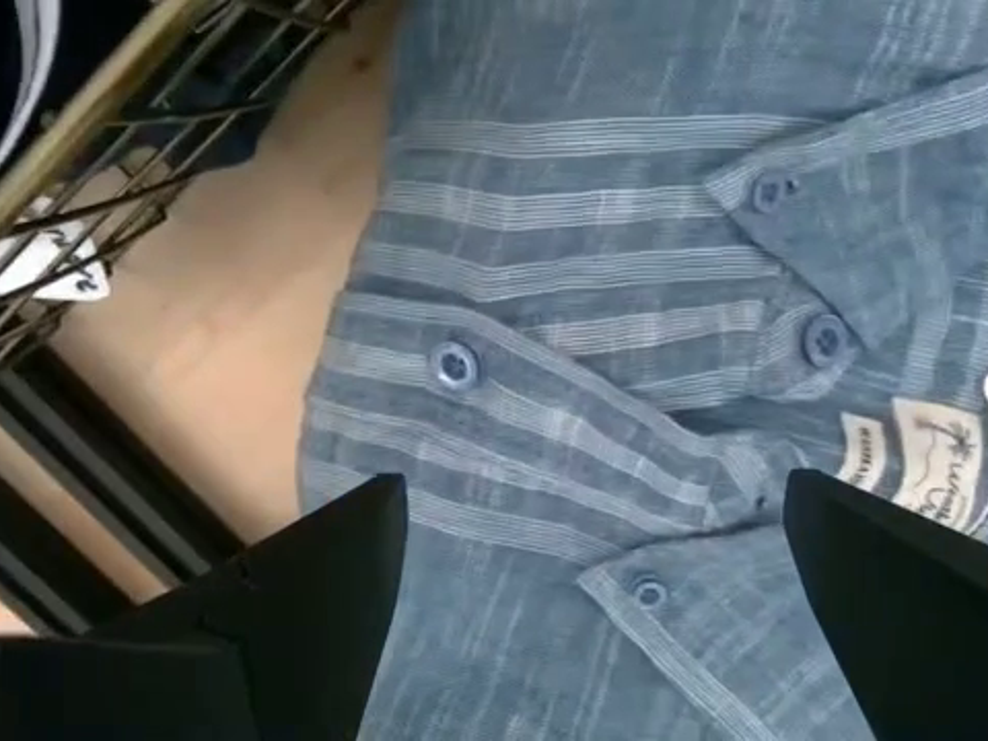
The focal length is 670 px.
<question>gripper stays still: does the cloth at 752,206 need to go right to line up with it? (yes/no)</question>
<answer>No.</answer>
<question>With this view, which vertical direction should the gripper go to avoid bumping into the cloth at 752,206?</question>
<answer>Down.</answer>
